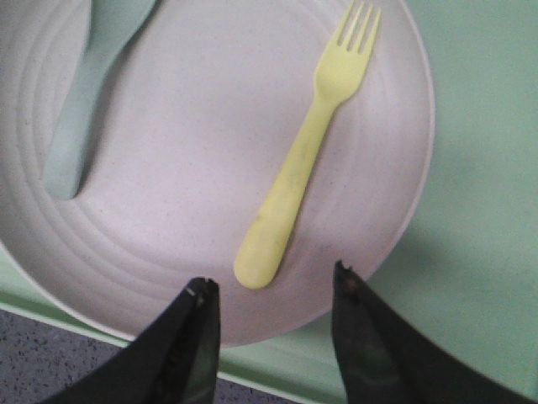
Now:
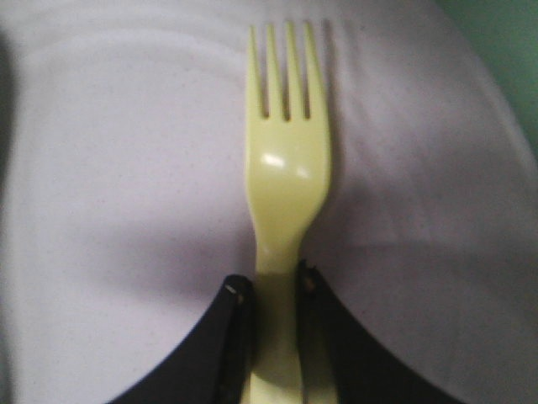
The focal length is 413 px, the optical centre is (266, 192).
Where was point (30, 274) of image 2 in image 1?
[140, 89]
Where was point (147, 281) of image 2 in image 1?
[214, 110]
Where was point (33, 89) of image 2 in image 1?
out of view
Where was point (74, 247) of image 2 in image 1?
[175, 79]
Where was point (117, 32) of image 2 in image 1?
out of view
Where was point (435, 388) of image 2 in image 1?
on the gripper
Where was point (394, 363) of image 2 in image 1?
on the gripper
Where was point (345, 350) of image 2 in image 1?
on the gripper
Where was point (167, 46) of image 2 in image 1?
out of view
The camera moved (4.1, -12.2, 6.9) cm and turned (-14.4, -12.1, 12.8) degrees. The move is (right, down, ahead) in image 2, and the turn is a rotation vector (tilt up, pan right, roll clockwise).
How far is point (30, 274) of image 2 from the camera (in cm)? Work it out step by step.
In image 1: (140, 89)
Lens distortion: small
Without the rotation = (140, 89) rotated by (14.4, 12.1, -12.8) degrees = (191, 1)
Parallax in y = 1 - 274 = -273 px
Pixels from centre = 1 - 192 = -191 px
Depth = (focal length × move down - pixels from centre × move ahead) / parallax = (413 × (-12.2) - (-191) × 6.9) / (-273) = (-5038.6 - (-1317.9)) / (-273) = -3720.7 / (-273) = 13.6 cm
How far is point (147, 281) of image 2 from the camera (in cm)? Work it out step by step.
In image 1: (214, 110)
Lens distortion: small
Without the rotation = (214, 110) rotated by (14.4, 12.1, -12.8) degrees = (270, 1)
Parallax in y = 1 - 281 = -280 px
Pixels from centre = 1 - 192 = -191 px
Depth = (focal length × move down - pixels from centre × move ahead) / parallax = (413 × (-12.2) - (-191) × 6.9) / (-280) = (-5038.6 - (-1317.9)) / (-280) = -3720.7 / (-280) = 13.3 cm
